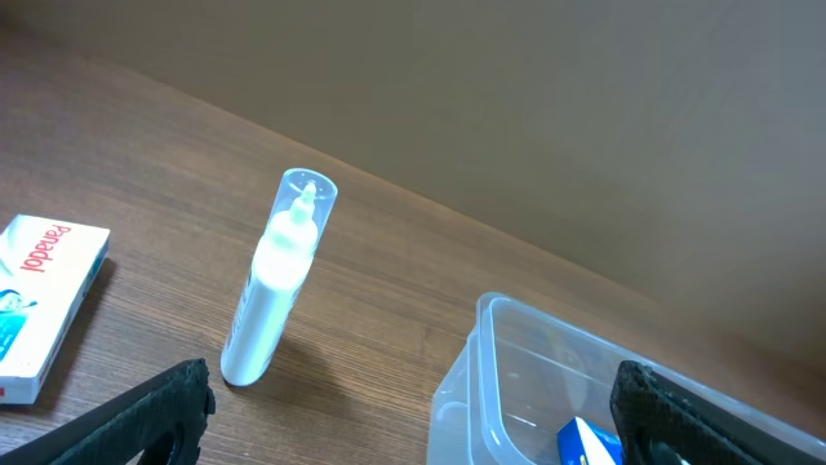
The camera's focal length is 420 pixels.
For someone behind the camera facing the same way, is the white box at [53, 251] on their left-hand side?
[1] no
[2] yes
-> [2] yes
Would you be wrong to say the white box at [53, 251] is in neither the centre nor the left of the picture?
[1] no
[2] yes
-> [2] yes
